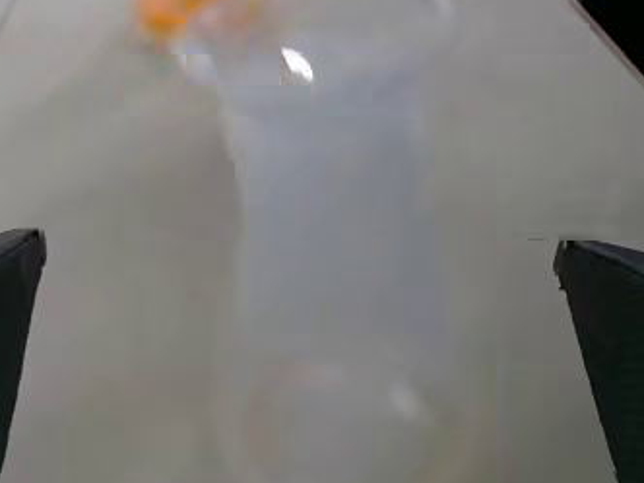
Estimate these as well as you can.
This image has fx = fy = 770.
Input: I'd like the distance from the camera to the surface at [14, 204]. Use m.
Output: 0.366 metres
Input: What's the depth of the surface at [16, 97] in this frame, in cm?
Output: 45.1 centimetres
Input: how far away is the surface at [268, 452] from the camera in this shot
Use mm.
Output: 238 millimetres
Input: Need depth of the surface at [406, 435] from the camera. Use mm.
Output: 242 millimetres
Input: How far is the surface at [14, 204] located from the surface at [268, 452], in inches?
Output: 8.0 inches
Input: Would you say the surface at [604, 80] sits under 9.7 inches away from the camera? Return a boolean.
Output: False
